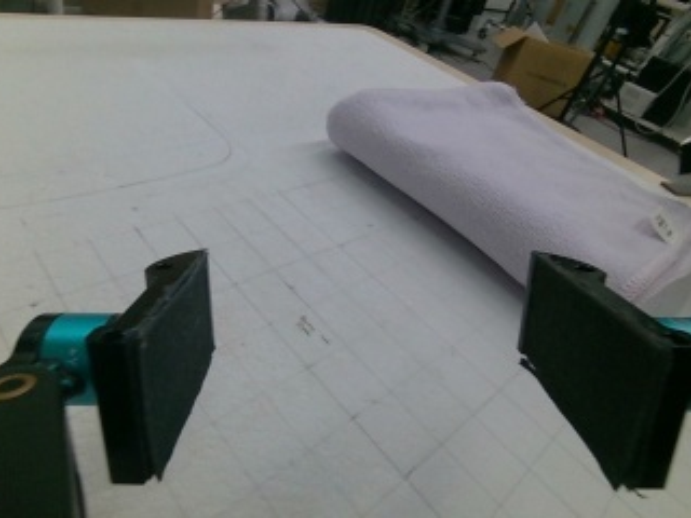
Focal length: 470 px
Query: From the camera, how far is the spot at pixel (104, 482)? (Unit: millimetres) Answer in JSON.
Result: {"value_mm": 120}
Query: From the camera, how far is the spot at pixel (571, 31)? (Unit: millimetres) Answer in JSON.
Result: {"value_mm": 3451}
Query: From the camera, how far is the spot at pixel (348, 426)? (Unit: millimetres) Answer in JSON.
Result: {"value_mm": 155}
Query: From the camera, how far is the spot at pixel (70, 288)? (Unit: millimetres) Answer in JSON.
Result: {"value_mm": 164}
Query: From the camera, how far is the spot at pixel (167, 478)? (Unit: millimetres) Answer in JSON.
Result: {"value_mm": 126}
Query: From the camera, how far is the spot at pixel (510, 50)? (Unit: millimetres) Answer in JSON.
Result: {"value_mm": 2590}
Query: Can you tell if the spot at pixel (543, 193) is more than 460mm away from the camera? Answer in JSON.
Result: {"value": false}
